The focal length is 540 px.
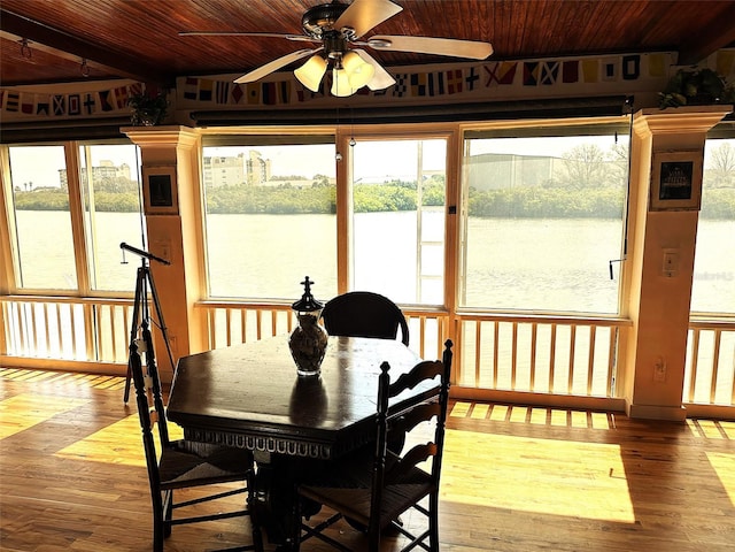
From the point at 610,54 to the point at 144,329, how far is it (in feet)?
10.9

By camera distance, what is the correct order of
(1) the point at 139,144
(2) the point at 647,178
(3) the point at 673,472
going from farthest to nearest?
(1) the point at 139,144 → (2) the point at 647,178 → (3) the point at 673,472

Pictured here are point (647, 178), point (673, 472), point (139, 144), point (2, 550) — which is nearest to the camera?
point (2, 550)

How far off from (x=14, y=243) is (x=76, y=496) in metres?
3.06

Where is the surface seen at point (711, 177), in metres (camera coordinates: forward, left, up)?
(3.59, -2.30, 0.66)

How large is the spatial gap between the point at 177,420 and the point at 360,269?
2.41 meters

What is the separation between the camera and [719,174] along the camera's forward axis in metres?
3.58

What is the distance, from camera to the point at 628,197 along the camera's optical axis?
12.1 ft

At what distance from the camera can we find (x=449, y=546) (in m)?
2.35

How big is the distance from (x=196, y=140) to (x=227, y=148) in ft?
0.83

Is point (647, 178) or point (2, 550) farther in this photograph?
point (647, 178)

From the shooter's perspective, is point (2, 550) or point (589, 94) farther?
point (589, 94)

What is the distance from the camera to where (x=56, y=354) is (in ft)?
16.0

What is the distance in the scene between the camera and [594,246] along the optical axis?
3.82 m

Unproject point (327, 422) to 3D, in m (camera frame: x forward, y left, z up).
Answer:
(1.89, 0.14, -0.51)

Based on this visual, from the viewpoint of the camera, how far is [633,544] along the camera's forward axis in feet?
7.77

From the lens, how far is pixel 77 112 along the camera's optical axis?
14.4 feet

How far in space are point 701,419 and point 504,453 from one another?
1.55 metres

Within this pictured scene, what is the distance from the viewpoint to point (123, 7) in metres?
2.72

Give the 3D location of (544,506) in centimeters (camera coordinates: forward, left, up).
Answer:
(265, -87, -114)

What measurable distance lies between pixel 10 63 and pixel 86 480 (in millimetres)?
2981

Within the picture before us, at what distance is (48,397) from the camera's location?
4164mm

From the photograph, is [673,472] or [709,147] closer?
[673,472]
